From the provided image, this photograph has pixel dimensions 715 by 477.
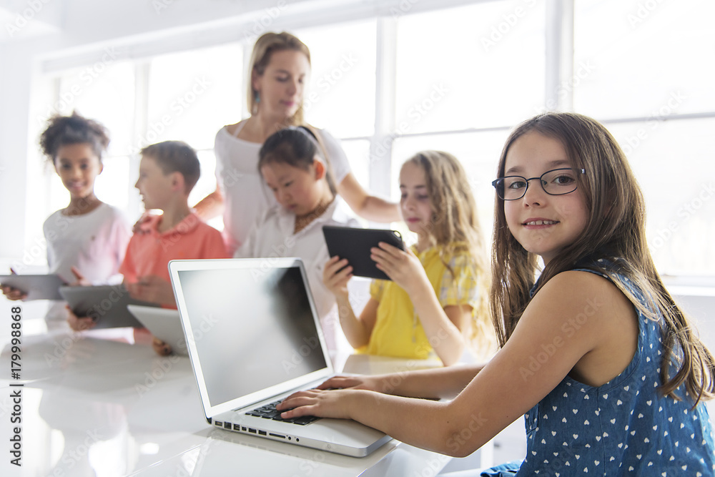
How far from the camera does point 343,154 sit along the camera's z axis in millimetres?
1822

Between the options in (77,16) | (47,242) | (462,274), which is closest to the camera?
(462,274)

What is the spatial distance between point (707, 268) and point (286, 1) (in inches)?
83.1

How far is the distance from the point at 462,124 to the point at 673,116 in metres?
0.81

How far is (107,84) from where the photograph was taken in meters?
2.95

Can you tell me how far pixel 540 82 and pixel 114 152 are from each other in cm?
242

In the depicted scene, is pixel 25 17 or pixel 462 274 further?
pixel 25 17

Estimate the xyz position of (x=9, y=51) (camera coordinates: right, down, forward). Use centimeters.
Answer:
(-198, -106, 276)

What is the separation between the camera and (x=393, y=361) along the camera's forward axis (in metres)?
1.34

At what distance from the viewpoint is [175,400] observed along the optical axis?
3.23 feet

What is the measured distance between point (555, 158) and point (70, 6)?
298 centimetres

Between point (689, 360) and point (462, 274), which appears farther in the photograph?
point (462, 274)

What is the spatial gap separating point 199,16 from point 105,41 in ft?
2.16

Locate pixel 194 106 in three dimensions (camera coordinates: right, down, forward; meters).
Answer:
(-0.95, -0.77, 2.84)

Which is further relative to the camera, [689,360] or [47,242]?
[47,242]

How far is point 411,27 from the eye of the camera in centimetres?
228

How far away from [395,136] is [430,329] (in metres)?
1.22

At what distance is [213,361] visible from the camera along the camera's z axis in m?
0.85

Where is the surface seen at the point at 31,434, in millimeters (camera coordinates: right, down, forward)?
(-524, 315, 782)

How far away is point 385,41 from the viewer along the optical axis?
227cm

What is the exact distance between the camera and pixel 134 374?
1.19 metres

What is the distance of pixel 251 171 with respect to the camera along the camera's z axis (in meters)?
1.85

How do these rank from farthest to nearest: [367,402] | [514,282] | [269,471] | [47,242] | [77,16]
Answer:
[77,16]
[47,242]
[514,282]
[367,402]
[269,471]
